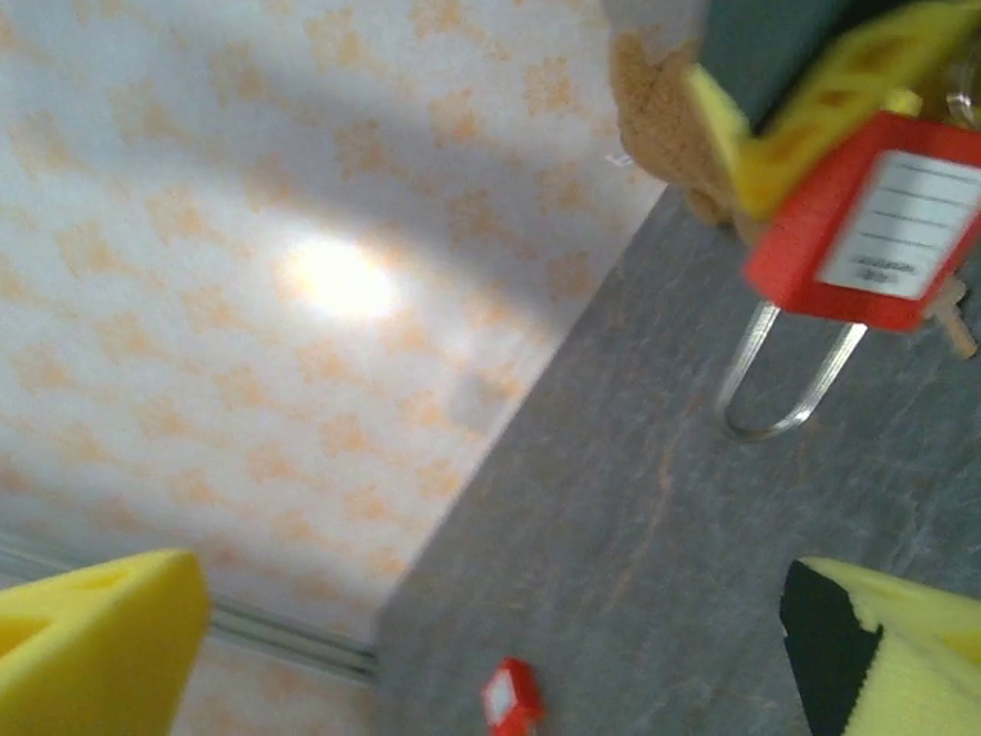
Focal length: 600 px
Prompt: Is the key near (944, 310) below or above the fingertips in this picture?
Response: Above

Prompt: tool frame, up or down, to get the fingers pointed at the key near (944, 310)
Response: Down

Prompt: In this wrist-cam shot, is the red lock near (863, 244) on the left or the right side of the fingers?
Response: Right

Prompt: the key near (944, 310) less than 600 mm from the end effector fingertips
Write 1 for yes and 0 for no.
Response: 1

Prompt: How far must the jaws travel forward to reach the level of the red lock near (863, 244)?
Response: About 6.3 cm

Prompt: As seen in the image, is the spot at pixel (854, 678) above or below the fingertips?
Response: Below

